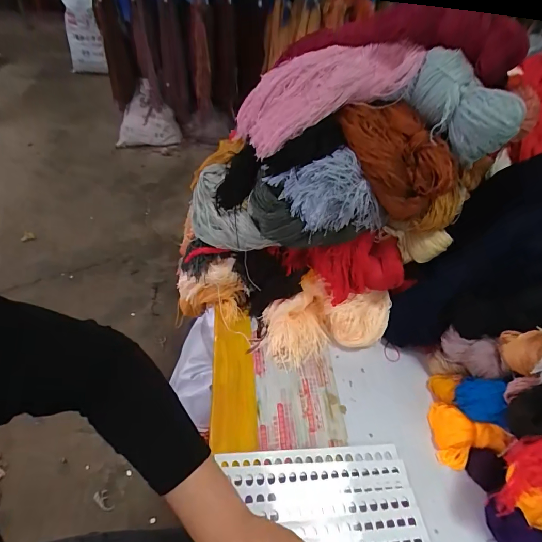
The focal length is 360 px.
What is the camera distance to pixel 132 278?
1674 millimetres

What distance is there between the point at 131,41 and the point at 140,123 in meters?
0.59

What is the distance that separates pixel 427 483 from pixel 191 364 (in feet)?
2.41

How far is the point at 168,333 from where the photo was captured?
1324mm

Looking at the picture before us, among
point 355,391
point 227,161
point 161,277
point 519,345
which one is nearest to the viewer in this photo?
point 519,345

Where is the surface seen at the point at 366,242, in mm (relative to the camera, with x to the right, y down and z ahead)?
(151, -45, 564)

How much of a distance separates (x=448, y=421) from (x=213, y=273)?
41.3 centimetres

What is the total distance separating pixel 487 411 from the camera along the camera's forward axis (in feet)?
1.55

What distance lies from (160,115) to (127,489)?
228.7 cm

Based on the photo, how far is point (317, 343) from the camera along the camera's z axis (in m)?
0.60

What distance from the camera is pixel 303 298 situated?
0.60m

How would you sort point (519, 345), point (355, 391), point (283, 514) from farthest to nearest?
point (355, 391) > point (519, 345) > point (283, 514)

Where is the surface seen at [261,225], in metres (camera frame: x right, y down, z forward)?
(-0.014, -0.065, 0.518)

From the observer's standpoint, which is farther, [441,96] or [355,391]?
[355,391]

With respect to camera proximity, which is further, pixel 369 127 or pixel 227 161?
pixel 227 161

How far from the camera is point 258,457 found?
45.8 centimetres

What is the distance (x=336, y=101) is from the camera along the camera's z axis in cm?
48.4

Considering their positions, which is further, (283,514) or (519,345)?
(519,345)

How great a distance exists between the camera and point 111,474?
101.5 cm

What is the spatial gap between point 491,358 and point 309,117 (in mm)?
412

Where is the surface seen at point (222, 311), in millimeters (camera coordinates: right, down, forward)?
(-87, 72, 640)

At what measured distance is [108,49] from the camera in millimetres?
2195

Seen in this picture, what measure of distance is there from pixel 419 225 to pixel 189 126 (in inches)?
95.15
